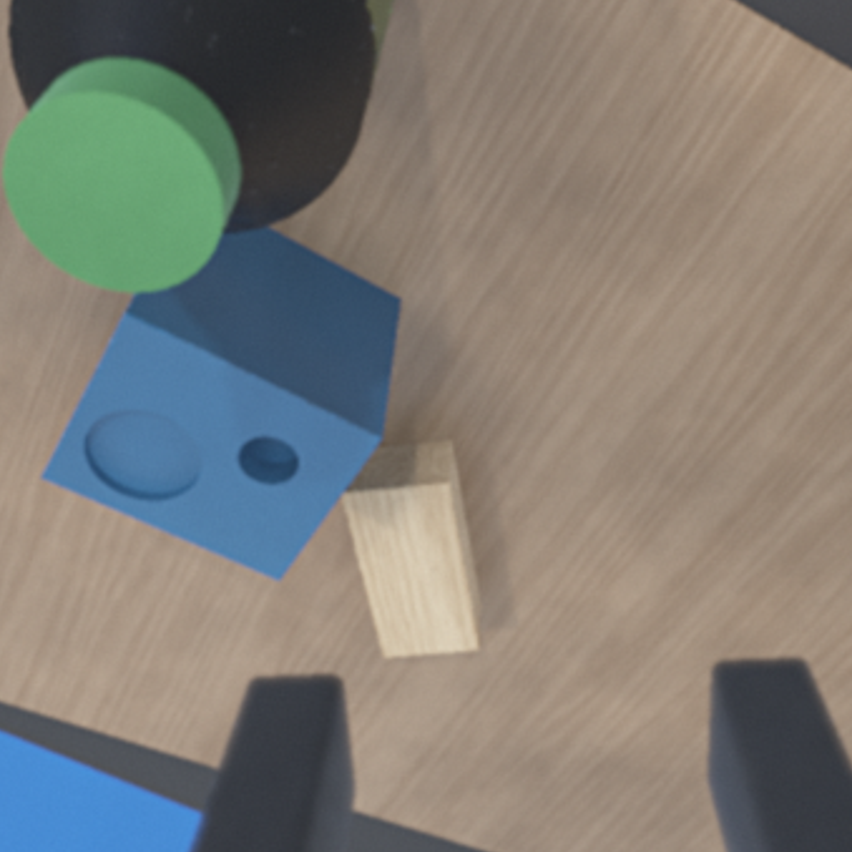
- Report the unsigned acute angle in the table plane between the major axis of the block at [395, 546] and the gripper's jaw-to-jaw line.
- ~86°
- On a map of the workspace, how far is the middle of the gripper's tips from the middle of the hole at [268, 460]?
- ~122 mm
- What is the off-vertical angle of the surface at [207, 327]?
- ~0°
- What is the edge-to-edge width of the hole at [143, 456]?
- ~30 mm
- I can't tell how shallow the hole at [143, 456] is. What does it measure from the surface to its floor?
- ~4 mm
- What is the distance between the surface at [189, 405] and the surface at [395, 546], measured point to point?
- ~114 mm
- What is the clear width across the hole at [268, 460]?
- ~16 mm
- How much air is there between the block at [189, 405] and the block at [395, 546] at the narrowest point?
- ~14 mm
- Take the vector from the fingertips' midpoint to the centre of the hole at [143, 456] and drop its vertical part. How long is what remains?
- ~141 mm
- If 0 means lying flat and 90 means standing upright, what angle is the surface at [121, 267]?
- ~0°
